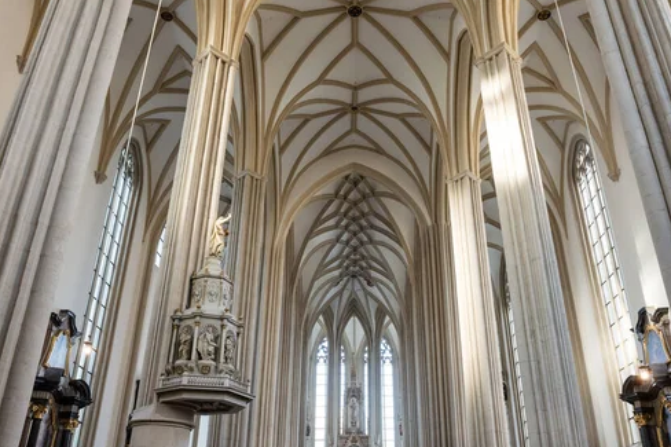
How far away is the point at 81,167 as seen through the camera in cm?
534

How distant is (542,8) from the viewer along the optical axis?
13288mm

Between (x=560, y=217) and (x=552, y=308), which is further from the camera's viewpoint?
(x=560, y=217)

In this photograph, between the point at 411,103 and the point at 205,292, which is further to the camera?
the point at 411,103

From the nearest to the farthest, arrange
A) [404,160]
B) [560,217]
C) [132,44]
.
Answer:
[132,44]
[560,217]
[404,160]

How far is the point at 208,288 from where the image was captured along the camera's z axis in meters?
8.62

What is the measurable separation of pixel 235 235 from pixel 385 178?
832 centimetres

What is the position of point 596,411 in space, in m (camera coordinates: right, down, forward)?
(6.83, 4.94, 14.77)

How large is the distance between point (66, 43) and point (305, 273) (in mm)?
22871

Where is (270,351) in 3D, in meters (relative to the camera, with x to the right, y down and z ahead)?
(-1.96, 3.84, 17.29)

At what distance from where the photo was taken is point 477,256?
13.4 metres

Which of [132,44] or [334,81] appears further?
[334,81]

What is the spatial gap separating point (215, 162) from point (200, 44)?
2.74 metres

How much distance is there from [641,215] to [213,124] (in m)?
9.20

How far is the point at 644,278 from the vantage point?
12396 millimetres

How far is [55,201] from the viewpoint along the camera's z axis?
5.02 meters

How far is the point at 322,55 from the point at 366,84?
6.45ft

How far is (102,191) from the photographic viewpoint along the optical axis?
1487 cm

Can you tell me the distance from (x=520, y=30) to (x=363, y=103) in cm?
633

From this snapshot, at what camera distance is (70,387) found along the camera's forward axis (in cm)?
1149

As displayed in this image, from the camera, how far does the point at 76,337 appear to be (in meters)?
12.3

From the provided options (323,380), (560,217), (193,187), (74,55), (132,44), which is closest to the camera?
(74,55)

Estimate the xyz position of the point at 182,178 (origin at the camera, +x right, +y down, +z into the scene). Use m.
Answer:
(-2.53, -0.75, 9.67)
